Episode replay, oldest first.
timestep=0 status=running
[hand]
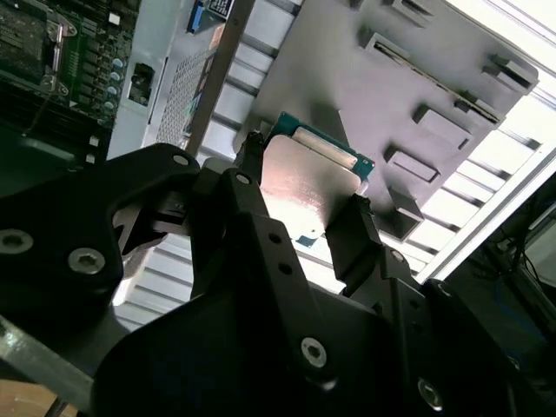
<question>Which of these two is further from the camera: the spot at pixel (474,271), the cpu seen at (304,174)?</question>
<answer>The spot at pixel (474,271)</answer>
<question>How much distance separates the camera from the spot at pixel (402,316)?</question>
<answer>8.4 centimetres</answer>
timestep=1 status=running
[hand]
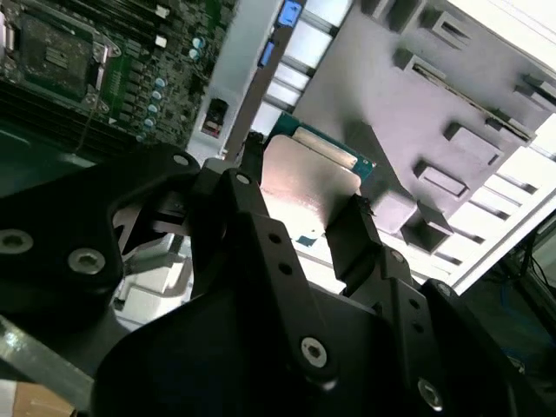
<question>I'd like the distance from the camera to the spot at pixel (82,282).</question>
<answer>5.8 centimetres</answer>
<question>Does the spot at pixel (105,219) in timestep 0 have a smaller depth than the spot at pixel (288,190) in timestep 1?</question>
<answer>Yes</answer>
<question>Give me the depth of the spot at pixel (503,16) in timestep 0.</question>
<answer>28.9 centimetres</answer>
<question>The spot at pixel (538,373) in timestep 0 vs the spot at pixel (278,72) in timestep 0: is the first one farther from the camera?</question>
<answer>Yes</answer>
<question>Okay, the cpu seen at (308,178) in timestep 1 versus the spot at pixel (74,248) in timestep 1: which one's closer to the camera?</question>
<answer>The spot at pixel (74,248) in timestep 1</answer>
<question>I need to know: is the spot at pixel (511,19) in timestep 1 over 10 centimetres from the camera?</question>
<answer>Yes</answer>
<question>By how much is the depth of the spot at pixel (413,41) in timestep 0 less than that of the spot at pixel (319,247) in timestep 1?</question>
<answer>13.4 centimetres</answer>
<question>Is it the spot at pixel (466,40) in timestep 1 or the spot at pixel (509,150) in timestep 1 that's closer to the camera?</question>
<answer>The spot at pixel (466,40) in timestep 1</answer>
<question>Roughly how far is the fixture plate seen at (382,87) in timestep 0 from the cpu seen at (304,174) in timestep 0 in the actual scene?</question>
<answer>22.0 centimetres</answer>
